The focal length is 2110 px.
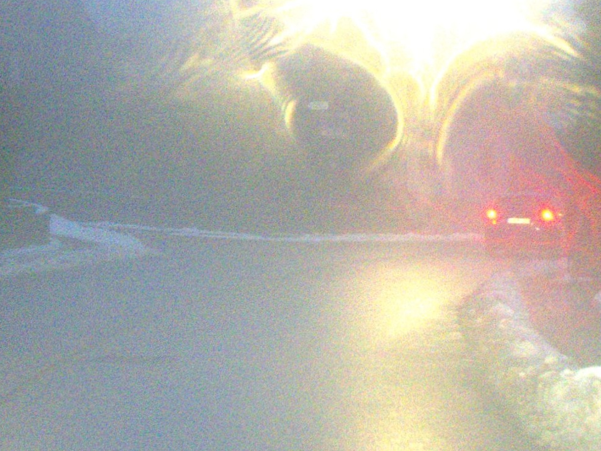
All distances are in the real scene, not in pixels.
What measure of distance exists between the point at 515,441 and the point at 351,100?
152 ft

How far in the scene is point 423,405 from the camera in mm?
14124

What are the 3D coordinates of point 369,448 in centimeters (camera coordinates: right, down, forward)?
(41, 129, 1230)

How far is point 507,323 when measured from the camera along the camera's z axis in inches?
838

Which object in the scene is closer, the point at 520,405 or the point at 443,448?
the point at 443,448

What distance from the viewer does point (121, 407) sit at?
1396cm

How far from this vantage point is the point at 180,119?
55141 mm

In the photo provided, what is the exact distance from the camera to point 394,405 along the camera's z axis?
14.3 m

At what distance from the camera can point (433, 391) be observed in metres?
15.5

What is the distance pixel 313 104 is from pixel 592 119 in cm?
2988

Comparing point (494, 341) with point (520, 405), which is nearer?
point (520, 405)

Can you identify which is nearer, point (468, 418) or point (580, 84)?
point (468, 418)

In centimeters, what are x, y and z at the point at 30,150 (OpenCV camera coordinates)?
(-459, -127, 3591)

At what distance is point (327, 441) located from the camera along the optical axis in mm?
12245

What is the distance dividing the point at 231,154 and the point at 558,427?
143 ft

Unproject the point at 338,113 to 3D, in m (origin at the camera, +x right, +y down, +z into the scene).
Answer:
(1.06, -3.06, 58.13)

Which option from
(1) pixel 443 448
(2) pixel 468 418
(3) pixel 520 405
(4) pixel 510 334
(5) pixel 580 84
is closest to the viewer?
(1) pixel 443 448

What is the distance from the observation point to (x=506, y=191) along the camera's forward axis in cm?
4790

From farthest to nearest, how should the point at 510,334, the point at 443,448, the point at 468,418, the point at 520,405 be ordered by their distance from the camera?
the point at 510,334, the point at 520,405, the point at 468,418, the point at 443,448

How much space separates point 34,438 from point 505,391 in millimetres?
4133

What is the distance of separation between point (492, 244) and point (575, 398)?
35.1 m

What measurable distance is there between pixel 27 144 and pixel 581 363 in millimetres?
21424

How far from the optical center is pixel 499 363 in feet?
56.8
